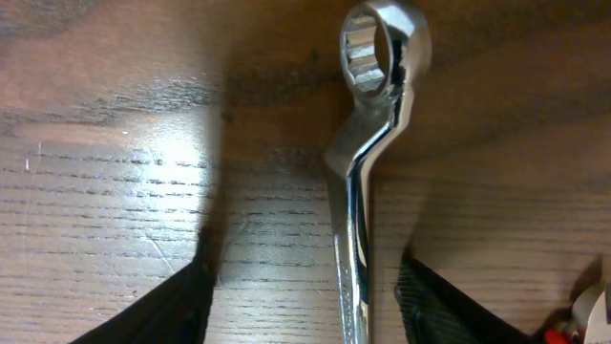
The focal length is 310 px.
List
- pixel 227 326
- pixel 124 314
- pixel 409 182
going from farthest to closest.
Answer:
pixel 227 326, pixel 409 182, pixel 124 314

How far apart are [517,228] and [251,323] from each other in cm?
9.0

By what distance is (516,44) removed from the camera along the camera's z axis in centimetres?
6.7

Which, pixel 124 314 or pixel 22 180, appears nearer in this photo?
pixel 124 314

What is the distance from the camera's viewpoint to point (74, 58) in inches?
2.72

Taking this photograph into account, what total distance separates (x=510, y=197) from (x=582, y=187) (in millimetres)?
19

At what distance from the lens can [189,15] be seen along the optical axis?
6.5cm

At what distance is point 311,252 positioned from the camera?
9.3 cm

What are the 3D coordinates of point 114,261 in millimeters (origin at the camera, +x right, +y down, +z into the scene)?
(-59, 28, 96)

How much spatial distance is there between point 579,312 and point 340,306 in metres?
0.075

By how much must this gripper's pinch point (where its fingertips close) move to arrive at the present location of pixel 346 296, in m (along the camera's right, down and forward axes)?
(0.014, 0.006, 0.005)

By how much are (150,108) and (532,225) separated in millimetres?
108

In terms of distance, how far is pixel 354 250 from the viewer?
8.7 centimetres

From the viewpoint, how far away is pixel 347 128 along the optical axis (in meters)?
0.075

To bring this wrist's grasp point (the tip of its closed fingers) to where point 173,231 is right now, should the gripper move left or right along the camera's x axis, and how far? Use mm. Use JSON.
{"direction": "left", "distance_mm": 38}

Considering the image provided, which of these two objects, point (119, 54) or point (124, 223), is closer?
point (119, 54)

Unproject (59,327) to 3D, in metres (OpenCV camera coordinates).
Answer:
(-0.087, 0.056, 0.110)

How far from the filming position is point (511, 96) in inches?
2.82

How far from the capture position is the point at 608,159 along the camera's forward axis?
0.078m

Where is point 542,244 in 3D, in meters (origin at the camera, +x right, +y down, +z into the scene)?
(0.071, 0.022, 0.091)

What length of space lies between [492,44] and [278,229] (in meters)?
0.069

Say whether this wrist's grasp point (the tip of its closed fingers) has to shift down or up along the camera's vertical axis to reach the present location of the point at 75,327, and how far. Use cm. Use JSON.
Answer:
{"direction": "down", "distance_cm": 2.1}

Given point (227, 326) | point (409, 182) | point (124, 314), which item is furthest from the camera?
point (227, 326)

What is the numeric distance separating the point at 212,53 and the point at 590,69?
8.4 centimetres

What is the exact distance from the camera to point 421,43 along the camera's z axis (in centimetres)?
6.3

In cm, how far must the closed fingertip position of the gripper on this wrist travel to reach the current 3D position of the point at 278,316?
2.1

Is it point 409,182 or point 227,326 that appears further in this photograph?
point 227,326
